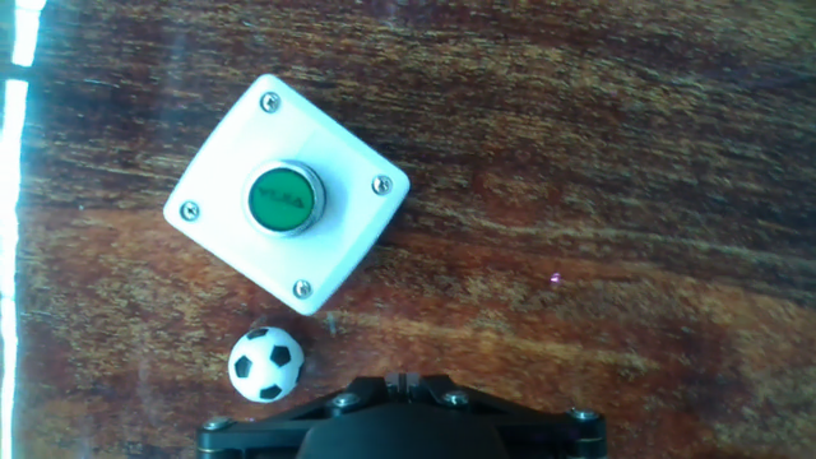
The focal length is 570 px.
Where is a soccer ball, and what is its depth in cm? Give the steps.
Location: (268, 352)
Opposite edges: (240, 339), (291, 391)
Size in pixels = √((291 - 240)² + (391 - 339)²) = 73 px
True size ≈ 3.5 cm
Distance from the camera = focal length × true size / size in pixels = 570 × 3.5 / 73 = 27.3 cm
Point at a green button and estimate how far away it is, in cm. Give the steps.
Location: (282, 193)
Opposite edges: (249, 200), (314, 200)
Size in pixels = 314 - 249 = 65 px
True size ≈ 2.3 cm
Distance from the camera = focal length × true size / size in pixels = 570 × 2.3 / 65 = 20.2 cm
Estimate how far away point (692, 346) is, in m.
0.314
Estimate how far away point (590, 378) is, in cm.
31.3
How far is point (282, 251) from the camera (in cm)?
22.4
